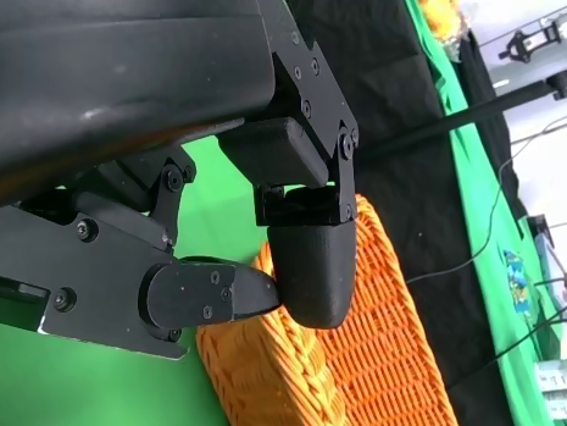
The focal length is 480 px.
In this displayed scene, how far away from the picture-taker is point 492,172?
955 millimetres

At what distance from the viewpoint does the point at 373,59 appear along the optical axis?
0.817 metres

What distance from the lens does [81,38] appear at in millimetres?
58

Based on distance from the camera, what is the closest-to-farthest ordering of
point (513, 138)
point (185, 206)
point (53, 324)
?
1. point (53, 324)
2. point (185, 206)
3. point (513, 138)

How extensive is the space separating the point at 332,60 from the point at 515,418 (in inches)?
27.36

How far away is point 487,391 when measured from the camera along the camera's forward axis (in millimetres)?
836

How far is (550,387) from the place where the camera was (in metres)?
0.834

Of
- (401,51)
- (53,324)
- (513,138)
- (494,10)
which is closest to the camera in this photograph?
(53,324)

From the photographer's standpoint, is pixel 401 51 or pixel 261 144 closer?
pixel 261 144

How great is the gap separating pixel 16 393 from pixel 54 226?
155 mm

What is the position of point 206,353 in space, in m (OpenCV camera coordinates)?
(-0.045, 0.082, 0.276)

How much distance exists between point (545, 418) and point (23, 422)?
35.10 inches

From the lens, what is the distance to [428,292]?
853 mm

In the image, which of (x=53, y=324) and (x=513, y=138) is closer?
(x=53, y=324)

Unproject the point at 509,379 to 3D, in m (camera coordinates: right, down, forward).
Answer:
(0.389, 0.286, 0.807)

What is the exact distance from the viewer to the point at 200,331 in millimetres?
277

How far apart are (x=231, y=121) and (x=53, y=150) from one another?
1.27 inches

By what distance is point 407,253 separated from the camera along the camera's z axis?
0.858 meters

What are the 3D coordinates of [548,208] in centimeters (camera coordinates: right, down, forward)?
(94.1, -1.7, 169.4)

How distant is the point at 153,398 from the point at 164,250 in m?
0.177

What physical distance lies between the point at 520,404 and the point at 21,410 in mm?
838

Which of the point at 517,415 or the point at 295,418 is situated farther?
the point at 517,415

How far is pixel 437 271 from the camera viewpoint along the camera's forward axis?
84.1cm
